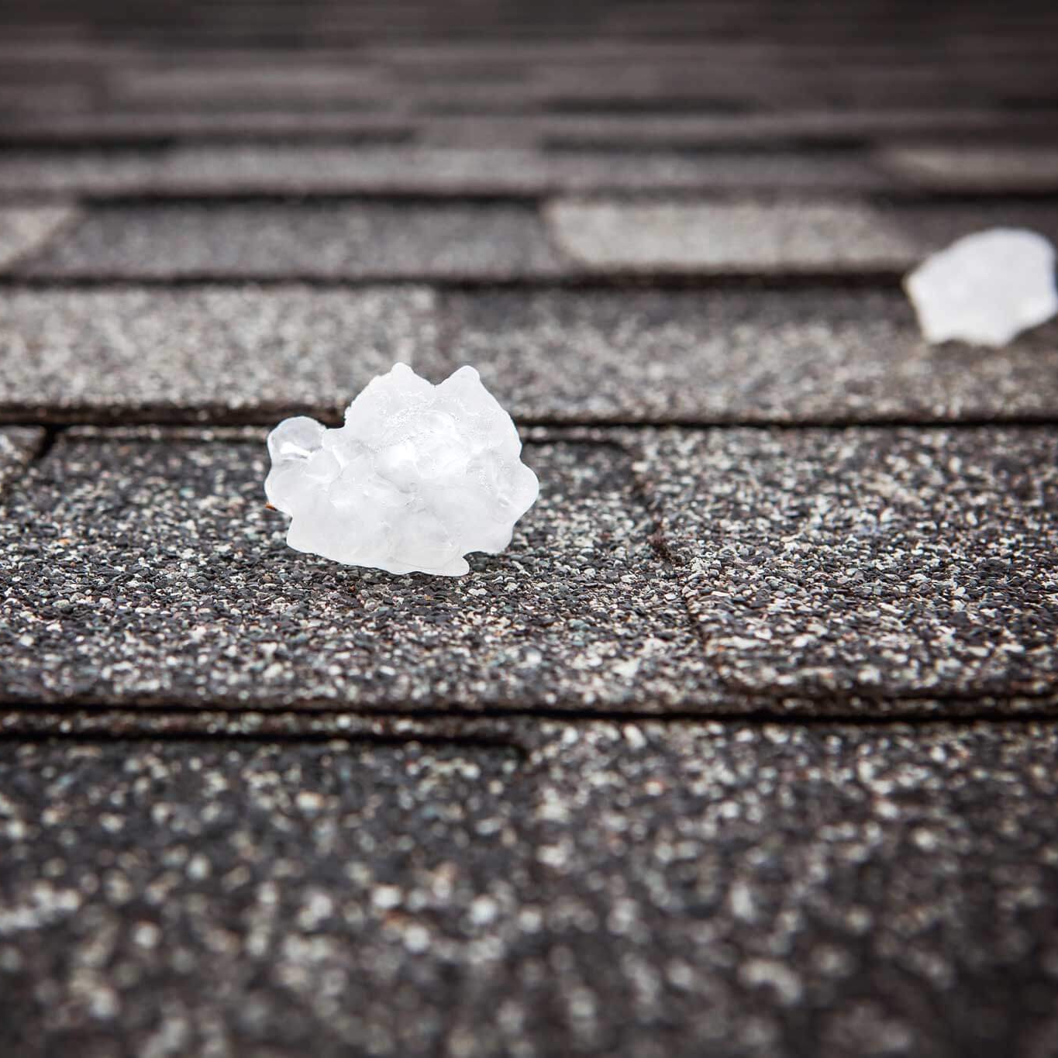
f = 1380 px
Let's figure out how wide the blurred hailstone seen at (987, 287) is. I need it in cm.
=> 4.3 cm
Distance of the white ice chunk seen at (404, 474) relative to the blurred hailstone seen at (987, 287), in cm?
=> 21.8 cm
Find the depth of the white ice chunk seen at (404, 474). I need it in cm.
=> 28.4 cm
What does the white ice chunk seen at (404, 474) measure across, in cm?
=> 5.4 cm
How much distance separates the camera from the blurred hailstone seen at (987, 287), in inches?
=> 16.0 in
